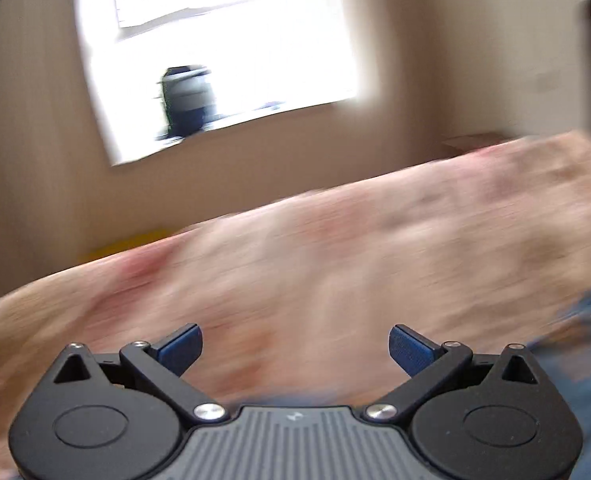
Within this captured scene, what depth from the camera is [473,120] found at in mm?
1326

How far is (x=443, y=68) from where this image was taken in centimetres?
130.8

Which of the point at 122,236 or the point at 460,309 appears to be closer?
the point at 460,309

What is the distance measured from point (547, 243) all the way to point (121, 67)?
2.117 m

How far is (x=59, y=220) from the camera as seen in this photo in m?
1.209

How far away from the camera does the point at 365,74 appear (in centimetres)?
132.9

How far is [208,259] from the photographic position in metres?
0.342

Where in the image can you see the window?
(222,60)

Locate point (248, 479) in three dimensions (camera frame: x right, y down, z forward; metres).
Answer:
(-0.008, 0.039, 0.036)

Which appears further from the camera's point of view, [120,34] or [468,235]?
[120,34]

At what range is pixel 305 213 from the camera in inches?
15.28

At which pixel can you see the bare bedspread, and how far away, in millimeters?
[293,266], 314 millimeters

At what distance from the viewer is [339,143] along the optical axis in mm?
1562

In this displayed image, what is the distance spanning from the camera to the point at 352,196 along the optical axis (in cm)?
40.4

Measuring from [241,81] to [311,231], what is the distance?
1.851 metres

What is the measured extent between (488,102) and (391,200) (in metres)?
1.333

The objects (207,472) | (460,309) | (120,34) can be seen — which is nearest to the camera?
(207,472)

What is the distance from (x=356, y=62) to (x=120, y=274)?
4.915 feet

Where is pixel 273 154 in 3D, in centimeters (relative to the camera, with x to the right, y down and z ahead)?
(-11.3, -45.0, 151.2)
